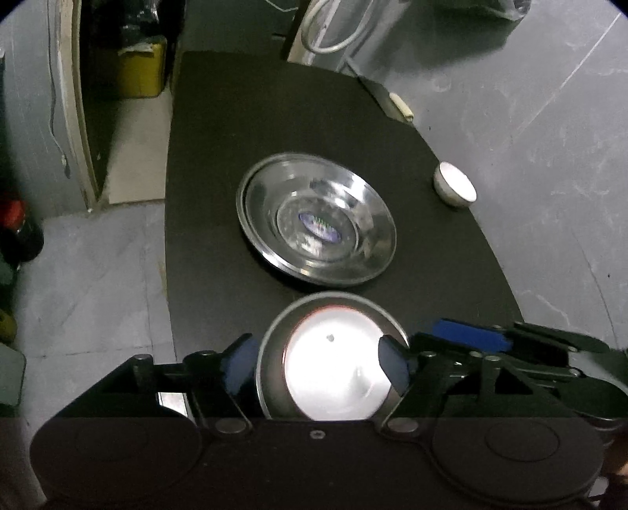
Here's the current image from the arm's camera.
| point x=375, y=174 camera depth (centimetres) | 40.2 |
| point x=73, y=315 distance to camera (centimetres) | 74.1 |
| point x=127, y=164 behind point x=77, y=317 (depth) (centimetres) | 33.5 |
| nearer of point x=497, y=79 and point x=151, y=195 | point x=497, y=79 |
| straight-line distance point x=73, y=315 to point x=497, y=79 (centimetres) | 130.8 |
